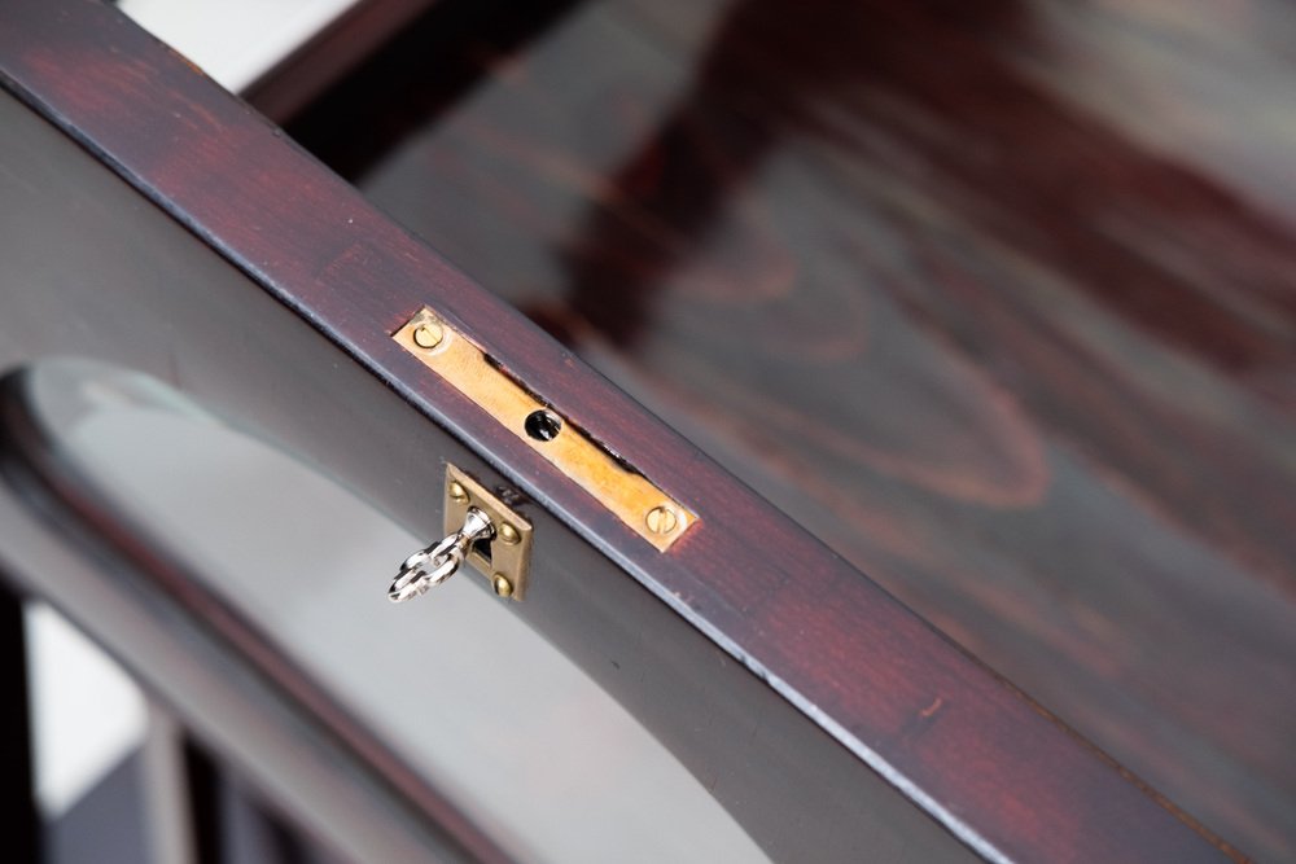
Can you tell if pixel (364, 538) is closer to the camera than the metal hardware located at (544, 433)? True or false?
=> False.
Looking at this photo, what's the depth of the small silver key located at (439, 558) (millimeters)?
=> 380 millimeters from the camera.
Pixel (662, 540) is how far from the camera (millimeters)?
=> I'd say 355 millimeters.
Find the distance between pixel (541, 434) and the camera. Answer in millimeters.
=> About 362 millimeters from the camera.
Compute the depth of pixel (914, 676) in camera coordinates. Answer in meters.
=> Close to 0.349 meters.
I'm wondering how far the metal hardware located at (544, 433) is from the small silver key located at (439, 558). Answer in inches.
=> Approximately 1.3 inches.
